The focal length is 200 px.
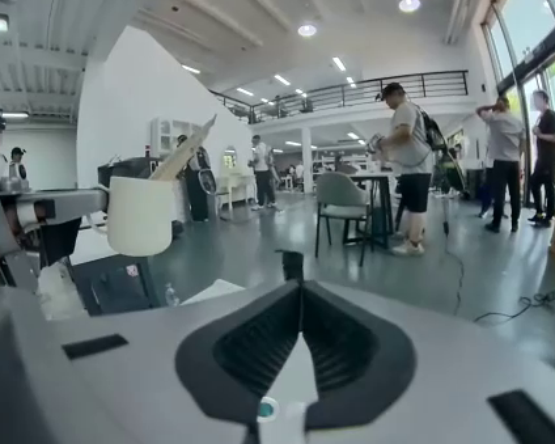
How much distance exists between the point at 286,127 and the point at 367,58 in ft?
12.19

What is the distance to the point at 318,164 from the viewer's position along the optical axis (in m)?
6.75

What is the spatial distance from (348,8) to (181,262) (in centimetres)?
791.8

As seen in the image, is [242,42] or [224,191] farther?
[242,42]

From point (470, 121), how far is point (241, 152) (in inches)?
264.53

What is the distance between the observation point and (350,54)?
4.89 meters

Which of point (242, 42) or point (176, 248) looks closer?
point (176, 248)

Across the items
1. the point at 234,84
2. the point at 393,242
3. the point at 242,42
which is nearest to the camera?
the point at 393,242

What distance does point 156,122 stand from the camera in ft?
9.73

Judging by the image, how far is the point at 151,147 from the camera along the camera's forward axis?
10.216 feet

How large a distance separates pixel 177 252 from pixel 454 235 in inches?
127.98

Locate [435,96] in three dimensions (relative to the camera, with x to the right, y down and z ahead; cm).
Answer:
(441.5, -342.2, 380.3)

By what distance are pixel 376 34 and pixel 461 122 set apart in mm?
4089

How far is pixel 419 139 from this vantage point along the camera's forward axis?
1340mm

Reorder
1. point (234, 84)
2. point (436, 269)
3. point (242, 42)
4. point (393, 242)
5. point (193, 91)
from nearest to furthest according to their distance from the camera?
1. point (436, 269)
2. point (393, 242)
3. point (193, 91)
4. point (242, 42)
5. point (234, 84)

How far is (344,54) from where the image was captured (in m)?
4.97

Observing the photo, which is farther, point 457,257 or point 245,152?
point 245,152

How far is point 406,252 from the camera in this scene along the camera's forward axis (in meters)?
1.66

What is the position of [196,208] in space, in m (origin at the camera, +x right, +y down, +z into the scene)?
(-1.415, -0.201, 3.436)

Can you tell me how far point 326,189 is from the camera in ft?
5.04

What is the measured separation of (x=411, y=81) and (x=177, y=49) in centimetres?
841.1

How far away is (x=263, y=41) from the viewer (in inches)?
235.56

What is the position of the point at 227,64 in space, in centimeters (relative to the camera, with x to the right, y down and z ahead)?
(-247.6, -679.3, 709.8)
